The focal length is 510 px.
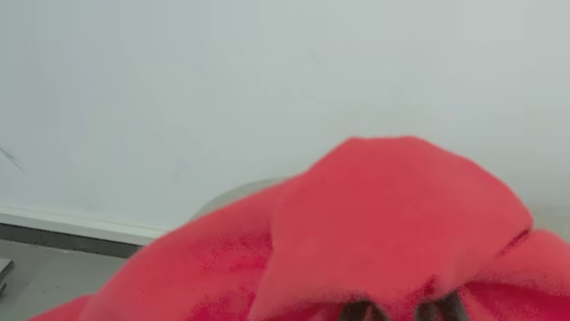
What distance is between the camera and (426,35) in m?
0.475

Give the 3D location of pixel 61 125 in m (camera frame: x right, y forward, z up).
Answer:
(-0.275, 0.699, 0.042)

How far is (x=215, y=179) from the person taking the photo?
673mm

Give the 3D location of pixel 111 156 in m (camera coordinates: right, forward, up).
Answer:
(-0.219, 0.706, 0.003)

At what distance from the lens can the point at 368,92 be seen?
529mm

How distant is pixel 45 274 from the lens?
2.677 feet

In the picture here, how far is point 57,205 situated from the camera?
0.805m

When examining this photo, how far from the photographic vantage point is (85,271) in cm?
81.5

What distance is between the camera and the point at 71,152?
2.377 ft

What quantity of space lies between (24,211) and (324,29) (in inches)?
22.88

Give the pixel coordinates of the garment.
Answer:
(391, 232)

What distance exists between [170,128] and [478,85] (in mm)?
365

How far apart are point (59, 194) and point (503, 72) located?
632 mm

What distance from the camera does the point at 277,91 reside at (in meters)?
0.566

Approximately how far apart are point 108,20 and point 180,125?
0.436ft
